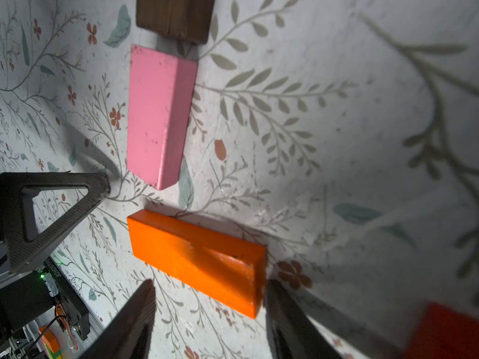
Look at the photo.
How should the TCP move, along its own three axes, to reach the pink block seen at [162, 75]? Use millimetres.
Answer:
left by 22, up by 85, forward by 32
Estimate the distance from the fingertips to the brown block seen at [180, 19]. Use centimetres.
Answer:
10.7
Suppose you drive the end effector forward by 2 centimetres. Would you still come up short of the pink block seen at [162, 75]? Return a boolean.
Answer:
true
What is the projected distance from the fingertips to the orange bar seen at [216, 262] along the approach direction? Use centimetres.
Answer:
0.6
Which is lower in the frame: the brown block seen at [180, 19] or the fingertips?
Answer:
the fingertips
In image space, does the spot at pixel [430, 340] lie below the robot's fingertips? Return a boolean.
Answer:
true
